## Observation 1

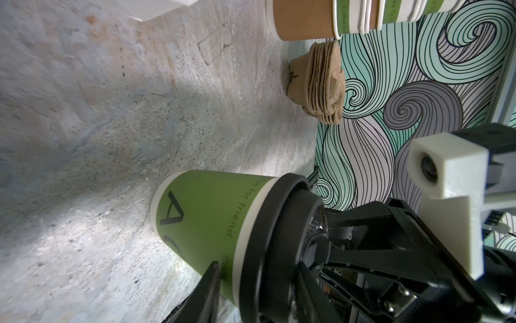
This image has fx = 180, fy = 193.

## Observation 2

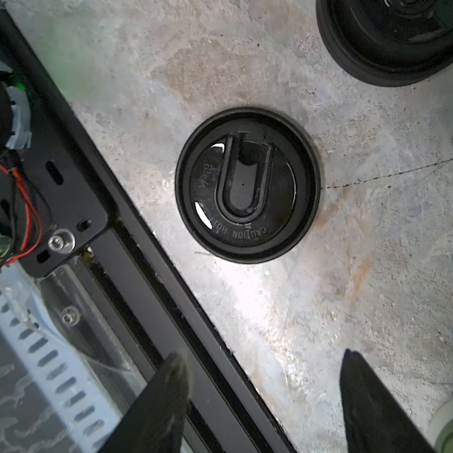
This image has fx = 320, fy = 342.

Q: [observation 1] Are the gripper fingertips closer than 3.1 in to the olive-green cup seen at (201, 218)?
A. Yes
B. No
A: A. Yes
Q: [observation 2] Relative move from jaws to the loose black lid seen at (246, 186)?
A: left by 0.3 in, up by 0.4 in, forward by 3.9 in
